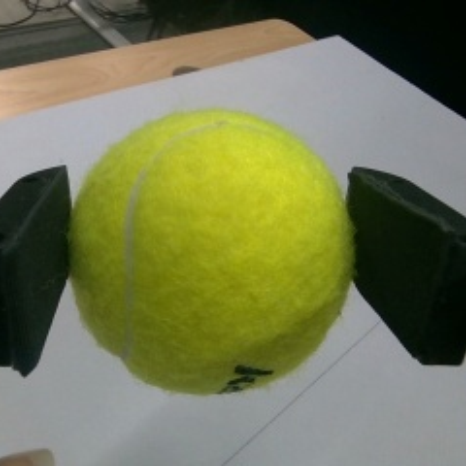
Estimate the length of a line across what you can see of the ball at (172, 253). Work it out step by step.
True span ~ 6.4 cm
Opposite edges: (73, 259), (352, 244)
Apparent span = sqrt((352 - 73)**2 + (259 - 244)**2) = 279 px
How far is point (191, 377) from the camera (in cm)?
9.1
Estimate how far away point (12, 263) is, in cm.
7.5
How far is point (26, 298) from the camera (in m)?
0.080
